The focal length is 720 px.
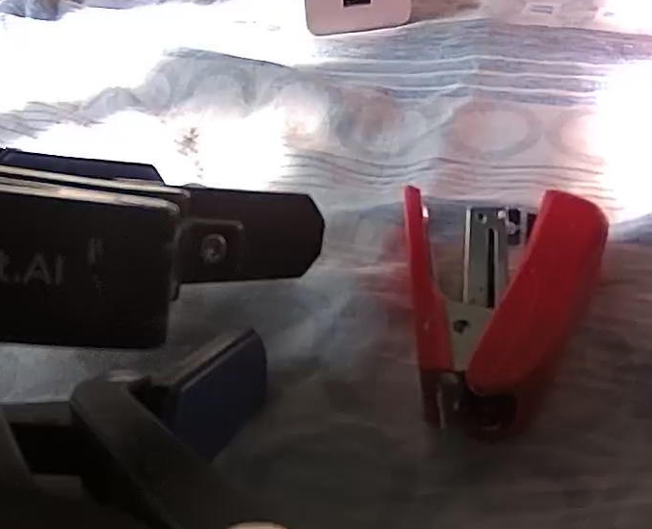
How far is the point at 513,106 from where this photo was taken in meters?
0.227

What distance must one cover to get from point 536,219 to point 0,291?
4.16 inches

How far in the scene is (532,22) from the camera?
279 millimetres

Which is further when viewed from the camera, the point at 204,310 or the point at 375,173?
the point at 375,173

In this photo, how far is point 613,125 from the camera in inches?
8.37

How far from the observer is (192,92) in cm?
25.1

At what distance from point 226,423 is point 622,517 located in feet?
0.233

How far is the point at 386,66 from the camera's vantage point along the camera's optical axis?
260mm

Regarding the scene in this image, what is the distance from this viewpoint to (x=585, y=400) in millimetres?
136

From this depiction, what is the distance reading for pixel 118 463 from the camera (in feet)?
0.251

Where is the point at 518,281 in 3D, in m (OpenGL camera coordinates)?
(0.035, -0.003, -0.127)

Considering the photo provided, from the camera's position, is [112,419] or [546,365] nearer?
[112,419]

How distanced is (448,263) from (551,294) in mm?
33

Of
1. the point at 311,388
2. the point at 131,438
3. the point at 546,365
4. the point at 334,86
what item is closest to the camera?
the point at 131,438

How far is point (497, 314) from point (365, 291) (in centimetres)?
4.6

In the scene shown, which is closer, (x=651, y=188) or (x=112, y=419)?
(x=112, y=419)

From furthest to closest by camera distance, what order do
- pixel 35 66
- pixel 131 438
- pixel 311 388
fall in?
pixel 35 66
pixel 311 388
pixel 131 438

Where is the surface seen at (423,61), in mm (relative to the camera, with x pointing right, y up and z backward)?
(35, 76, -261)

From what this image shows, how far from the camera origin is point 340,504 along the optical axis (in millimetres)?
130

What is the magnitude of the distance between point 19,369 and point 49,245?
0.094 meters

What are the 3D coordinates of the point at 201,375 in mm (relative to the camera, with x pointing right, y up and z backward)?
(-19, -17, -106)

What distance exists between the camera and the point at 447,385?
0.129m

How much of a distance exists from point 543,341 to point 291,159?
0.113m
